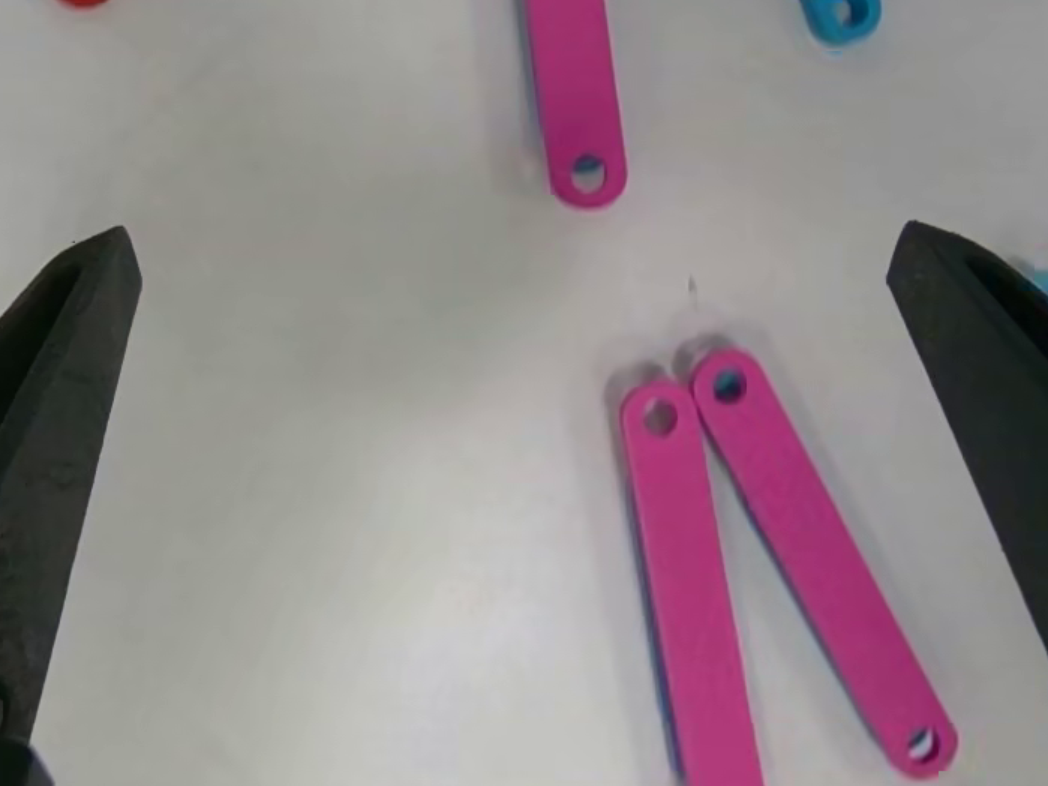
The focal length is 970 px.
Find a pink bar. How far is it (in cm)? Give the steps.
Location: (795, 515)
Edge pixels: (709, 355), (933, 773)
Size in the image = √((933 − 709)² + (773 − 355)²) = 474 px
Physical size ≈ 12.9 cm
Distance = focal length × physical size / size in the image = 970 × 12.9 / 474 = 26.4 cm
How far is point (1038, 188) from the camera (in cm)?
27.0
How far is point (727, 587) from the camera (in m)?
0.260
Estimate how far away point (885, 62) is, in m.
0.265
